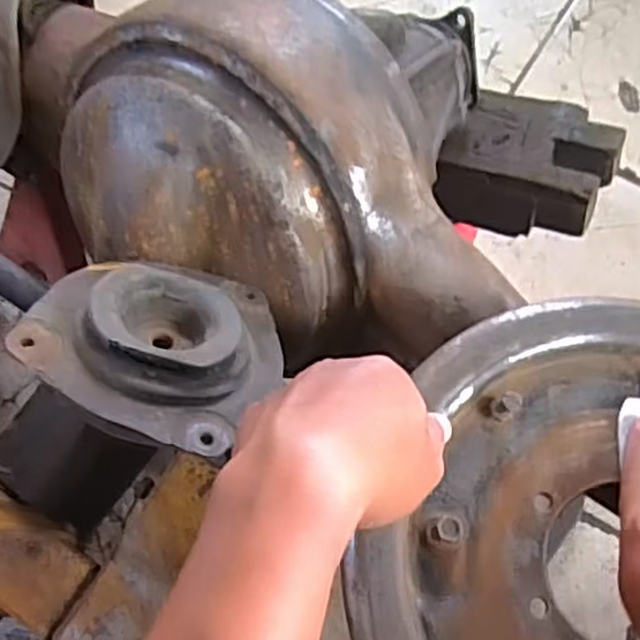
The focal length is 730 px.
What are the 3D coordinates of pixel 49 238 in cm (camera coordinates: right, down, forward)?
(-27.5, -7.6, 76.8)

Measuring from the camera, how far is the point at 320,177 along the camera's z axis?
17.51 inches

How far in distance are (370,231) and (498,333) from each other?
0.097 meters

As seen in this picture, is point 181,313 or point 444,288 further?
point 444,288

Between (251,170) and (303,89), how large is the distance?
0.051 meters

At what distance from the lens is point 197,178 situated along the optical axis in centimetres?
44.0

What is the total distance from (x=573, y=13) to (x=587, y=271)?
369 millimetres

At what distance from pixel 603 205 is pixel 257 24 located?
0.599 m

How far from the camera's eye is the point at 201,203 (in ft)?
1.470

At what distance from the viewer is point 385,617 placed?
341 millimetres

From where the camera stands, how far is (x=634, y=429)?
40.7 centimetres

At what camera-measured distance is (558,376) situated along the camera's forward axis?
16.86 inches

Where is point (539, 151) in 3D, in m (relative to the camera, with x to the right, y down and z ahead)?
(0.187, -0.135, 0.689)

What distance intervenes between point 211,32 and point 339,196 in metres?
0.109

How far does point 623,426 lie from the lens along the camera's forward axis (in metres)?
0.411

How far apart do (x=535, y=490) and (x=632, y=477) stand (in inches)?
1.91

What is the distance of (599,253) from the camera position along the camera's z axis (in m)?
0.886

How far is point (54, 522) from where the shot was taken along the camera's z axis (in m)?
0.581

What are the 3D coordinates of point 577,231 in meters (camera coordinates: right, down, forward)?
(0.219, -0.068, 0.671)
